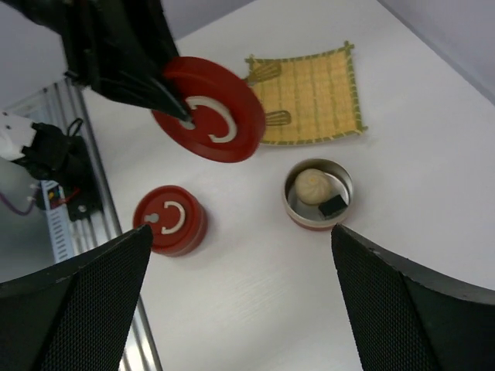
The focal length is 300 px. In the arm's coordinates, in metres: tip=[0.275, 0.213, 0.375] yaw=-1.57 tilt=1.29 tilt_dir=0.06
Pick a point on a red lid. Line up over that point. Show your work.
Red lid: at (226, 131)
Spot straight below the gripper: (286, 292)
Offset right in the picture ≈ -0.032 m
Offset up in the picture ≈ 0.116 m
Picture right, in the arm's axes = (cos(yaw), sin(yaw)) = (cos(-1.57), sin(-1.57)) = (0.001, -1.000)
Picture up, in the arm's axes = (-sin(yaw), cos(yaw)) = (1.000, 0.001)
Move = offset right * picture right + offset up * picture up = -0.032 * (0.001, -1.000) + 0.116 * (1.000, 0.001) = (0.116, 0.032) m
Target = tip + move = (0.275, 0.213) + (0.116, 0.032) = (0.391, 0.245) m
Length of the move = sqrt(0.116^2 + 0.032^2) = 0.120 m
Lined up before the move (within 0.02 m)? 0.120 >= 0.02, so no
